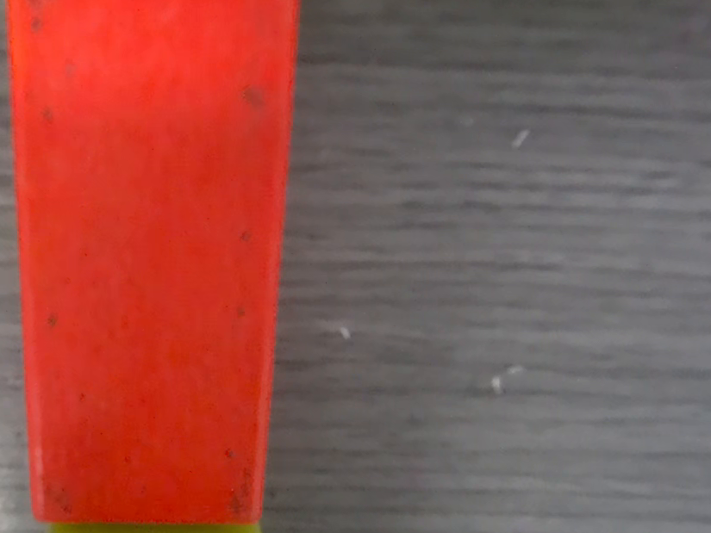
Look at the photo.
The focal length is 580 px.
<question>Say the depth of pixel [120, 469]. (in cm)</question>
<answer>approximately 6.0 centimeters</answer>
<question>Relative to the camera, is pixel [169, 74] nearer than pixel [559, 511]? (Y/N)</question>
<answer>Y</answer>
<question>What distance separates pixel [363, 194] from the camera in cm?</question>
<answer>approximately 7.9 centimeters</answer>
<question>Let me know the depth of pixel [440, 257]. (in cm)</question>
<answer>approximately 8.4 centimeters</answer>
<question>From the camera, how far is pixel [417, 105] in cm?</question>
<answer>approximately 7.9 centimeters</answer>
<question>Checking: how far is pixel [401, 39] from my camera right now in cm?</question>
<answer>approximately 7.7 centimeters</answer>
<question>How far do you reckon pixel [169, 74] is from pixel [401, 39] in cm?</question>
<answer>approximately 3.1 centimeters</answer>
